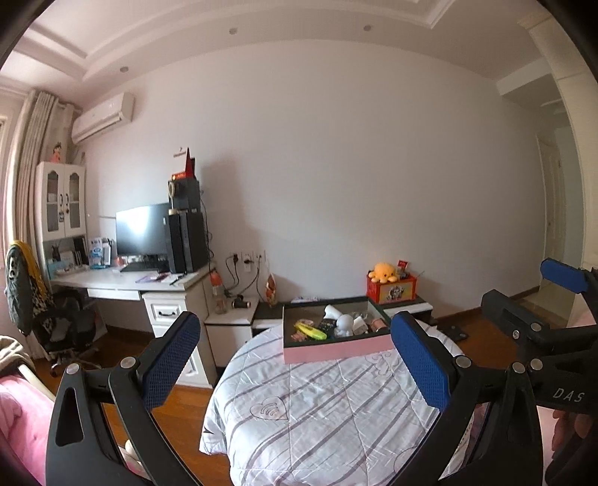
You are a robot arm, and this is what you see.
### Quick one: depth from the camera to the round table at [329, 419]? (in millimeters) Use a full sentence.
The round table at [329, 419] has a depth from the camera of 301 mm.

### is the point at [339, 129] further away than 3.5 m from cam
No

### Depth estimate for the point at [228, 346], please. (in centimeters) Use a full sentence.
The point at [228, 346] lies at roughly 130.2 cm from the camera.

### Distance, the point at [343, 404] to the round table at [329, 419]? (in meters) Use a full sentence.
The distance separating the point at [343, 404] and the round table at [329, 419] is roughly 0.046 m.

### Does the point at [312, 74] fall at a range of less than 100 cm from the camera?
No

